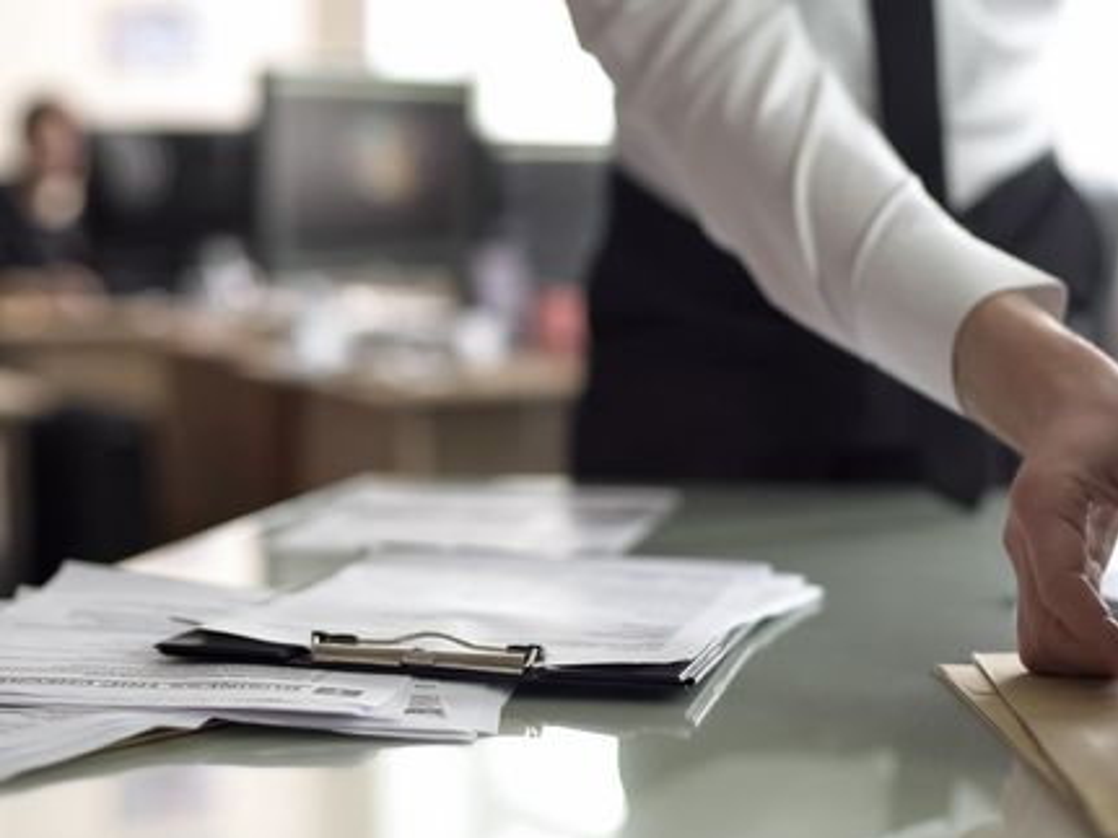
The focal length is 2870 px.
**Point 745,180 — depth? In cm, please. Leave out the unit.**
149

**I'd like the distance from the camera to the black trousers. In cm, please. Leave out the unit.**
186

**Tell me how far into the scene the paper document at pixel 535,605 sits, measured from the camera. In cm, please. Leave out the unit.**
138

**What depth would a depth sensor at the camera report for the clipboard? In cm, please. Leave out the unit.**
125

